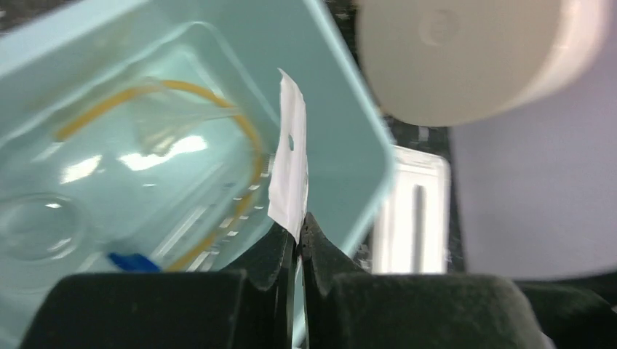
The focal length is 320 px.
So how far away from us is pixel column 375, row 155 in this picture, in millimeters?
273mm
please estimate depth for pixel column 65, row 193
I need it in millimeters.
238mm
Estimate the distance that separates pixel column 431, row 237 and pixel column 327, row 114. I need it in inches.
15.9in
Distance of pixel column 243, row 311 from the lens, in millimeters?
37mm
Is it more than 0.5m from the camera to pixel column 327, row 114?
No
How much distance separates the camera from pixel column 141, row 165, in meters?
0.273m
